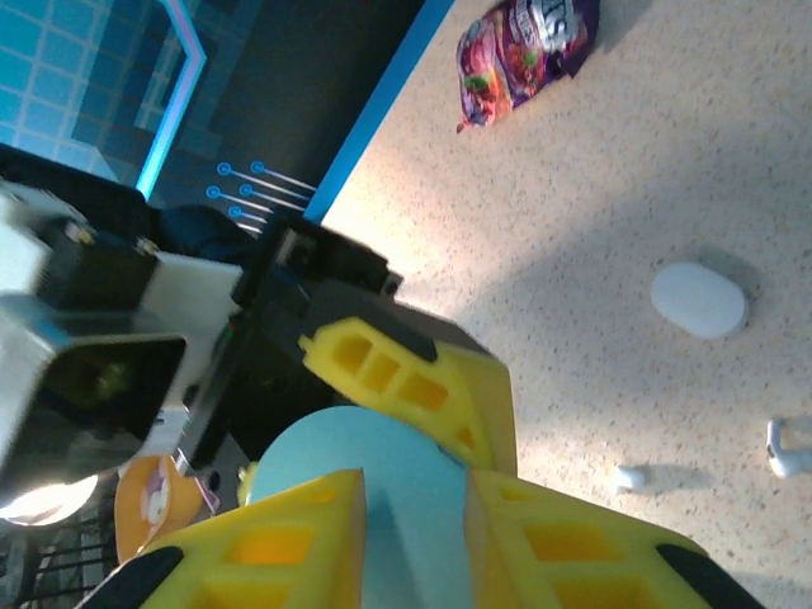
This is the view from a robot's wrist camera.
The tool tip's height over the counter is 31 cm.
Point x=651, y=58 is 0 cm above the counter.
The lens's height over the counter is 38 cm.
